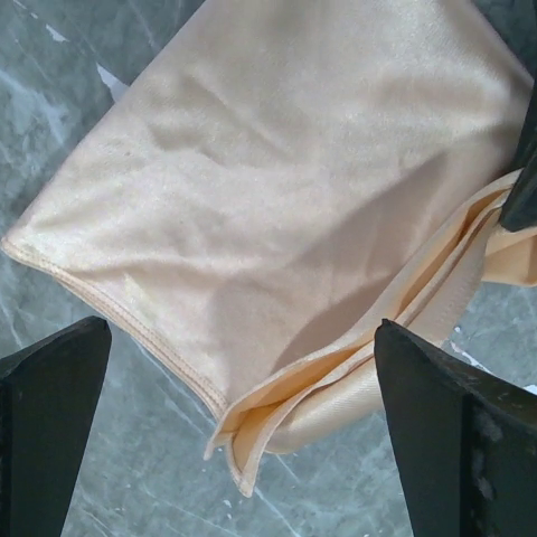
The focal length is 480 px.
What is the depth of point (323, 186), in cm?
24.7
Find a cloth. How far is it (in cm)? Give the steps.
Pixel: (264, 213)
Endpoints: (117, 325), (510, 55)
Apparent span = √((510 − 117)² + (325 − 55)²) = 477 px
Actual span ≈ 24.8 cm
Depth = focal length × actual span / apparent span = 480 × 24.8 / 477 = 25.0 cm
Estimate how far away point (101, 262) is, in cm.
27.7
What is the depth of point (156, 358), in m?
0.301
